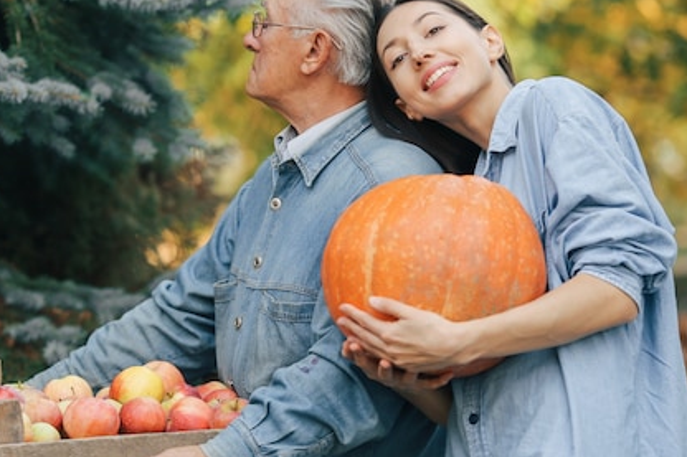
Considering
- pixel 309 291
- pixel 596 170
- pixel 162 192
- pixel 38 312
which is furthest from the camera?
pixel 162 192

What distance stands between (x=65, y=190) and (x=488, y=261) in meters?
2.40

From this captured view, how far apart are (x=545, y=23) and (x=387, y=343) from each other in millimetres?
7753

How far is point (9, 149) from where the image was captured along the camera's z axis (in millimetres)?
4196

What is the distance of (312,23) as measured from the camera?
285cm

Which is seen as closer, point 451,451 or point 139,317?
point 451,451

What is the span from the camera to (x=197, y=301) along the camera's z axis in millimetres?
3105

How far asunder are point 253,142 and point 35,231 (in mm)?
4706

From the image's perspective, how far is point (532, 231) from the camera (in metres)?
2.39

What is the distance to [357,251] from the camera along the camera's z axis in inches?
94.1

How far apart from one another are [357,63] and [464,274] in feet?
2.42

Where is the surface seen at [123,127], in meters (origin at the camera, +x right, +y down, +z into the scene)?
(-0.71, -0.32, 4.07)

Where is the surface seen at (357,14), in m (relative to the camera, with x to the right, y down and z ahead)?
(0.03, -0.49, 2.89)

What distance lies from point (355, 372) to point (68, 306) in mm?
1557

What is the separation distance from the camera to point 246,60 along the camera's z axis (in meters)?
8.64

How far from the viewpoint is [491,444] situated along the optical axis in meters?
2.42

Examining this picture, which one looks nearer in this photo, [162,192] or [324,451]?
[324,451]

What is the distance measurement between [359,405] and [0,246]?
6.94ft

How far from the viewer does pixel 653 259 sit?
2314mm

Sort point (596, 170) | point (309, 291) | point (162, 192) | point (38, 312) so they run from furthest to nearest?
point (162, 192) > point (38, 312) > point (309, 291) > point (596, 170)

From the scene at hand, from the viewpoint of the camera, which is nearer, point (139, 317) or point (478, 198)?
point (478, 198)

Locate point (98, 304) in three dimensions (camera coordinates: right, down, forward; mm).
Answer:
(-752, 233, 3879)

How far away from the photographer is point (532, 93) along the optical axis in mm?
2483
